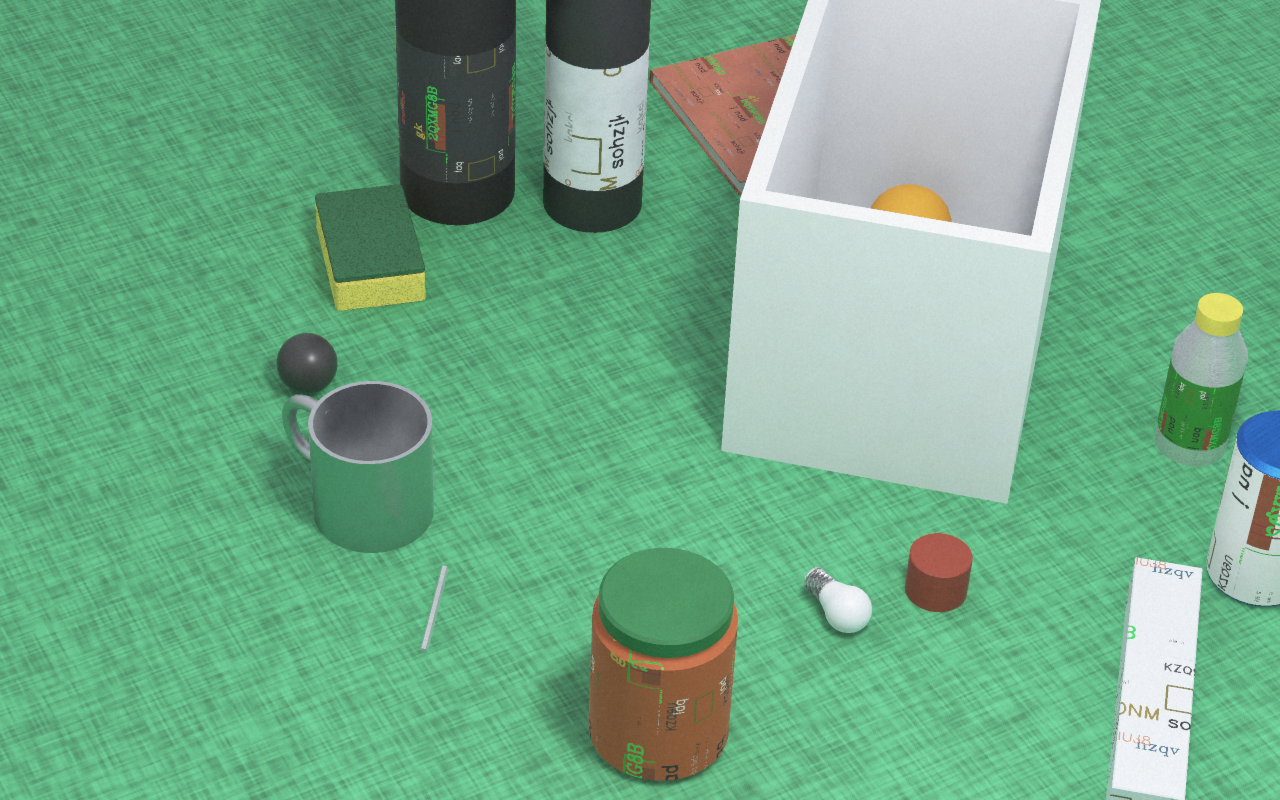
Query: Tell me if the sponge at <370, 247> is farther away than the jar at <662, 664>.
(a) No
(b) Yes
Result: b
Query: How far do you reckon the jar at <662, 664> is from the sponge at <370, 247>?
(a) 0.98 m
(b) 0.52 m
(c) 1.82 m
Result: b
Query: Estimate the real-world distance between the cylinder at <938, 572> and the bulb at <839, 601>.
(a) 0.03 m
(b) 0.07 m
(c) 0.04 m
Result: b
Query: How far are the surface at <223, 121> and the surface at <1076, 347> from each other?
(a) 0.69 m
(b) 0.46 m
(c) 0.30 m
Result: a
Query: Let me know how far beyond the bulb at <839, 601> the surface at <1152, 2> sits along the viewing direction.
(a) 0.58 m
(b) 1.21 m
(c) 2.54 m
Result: a
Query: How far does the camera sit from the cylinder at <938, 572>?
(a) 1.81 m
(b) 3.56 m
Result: a
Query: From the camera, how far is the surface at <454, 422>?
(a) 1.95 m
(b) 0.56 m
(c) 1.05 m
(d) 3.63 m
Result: a
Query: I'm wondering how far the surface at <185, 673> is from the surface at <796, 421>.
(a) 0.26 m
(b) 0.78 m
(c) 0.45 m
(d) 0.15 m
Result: c
